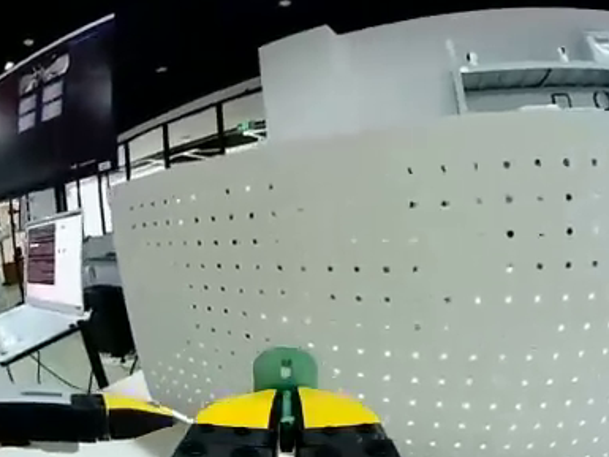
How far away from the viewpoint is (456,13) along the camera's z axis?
2213 millimetres

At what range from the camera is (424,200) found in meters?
0.250

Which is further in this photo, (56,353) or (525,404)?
(56,353)

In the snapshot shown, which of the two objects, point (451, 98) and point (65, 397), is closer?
point (65, 397)

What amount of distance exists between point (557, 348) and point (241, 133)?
12.863 feet

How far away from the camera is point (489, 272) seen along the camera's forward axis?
0.762 feet

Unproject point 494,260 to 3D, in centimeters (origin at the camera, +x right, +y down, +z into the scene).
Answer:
(14.8, 2.4, 23.0)

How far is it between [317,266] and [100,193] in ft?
17.616

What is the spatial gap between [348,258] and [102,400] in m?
0.221

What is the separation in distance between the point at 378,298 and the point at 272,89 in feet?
9.589

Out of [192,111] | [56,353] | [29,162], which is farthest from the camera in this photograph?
[192,111]

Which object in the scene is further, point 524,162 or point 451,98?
point 451,98

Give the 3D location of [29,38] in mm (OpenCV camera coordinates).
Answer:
(-2365, -1701, 1814)

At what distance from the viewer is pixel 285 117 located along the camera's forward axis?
111.76 inches

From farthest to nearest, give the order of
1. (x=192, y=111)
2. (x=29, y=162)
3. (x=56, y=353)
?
(x=192, y=111)
(x=56, y=353)
(x=29, y=162)

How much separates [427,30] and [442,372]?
2.890 m

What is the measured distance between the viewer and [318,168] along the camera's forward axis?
28.7 centimetres

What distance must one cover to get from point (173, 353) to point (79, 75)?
59.0 centimetres

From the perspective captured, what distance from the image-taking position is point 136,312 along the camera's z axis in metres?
0.449

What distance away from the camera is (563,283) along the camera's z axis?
8.00 inches

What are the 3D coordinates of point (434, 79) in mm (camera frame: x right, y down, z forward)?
(1067, -1201, 2386)

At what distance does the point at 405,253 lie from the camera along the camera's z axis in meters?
0.263

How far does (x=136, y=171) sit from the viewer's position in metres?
4.648
